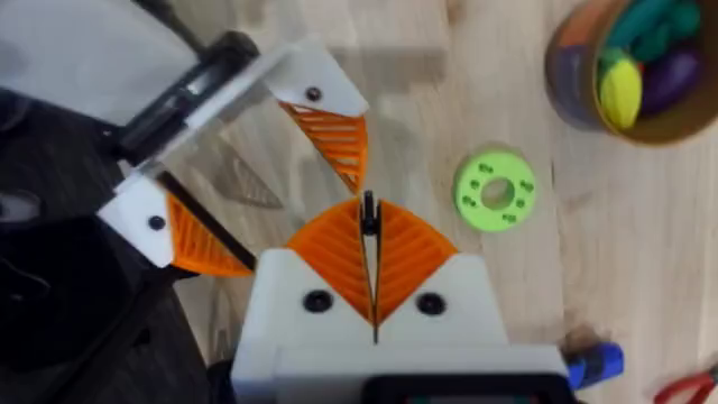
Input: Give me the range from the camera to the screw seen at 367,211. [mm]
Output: ~186 mm
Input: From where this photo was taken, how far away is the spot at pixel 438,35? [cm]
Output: ~40.3 cm
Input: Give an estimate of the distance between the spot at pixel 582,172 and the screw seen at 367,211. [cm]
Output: ~36.9 cm
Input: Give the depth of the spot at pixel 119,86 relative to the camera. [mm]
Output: ~194 mm
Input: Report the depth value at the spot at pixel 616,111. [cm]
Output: ~34.9 cm
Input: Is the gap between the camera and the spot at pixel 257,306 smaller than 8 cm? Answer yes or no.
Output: no
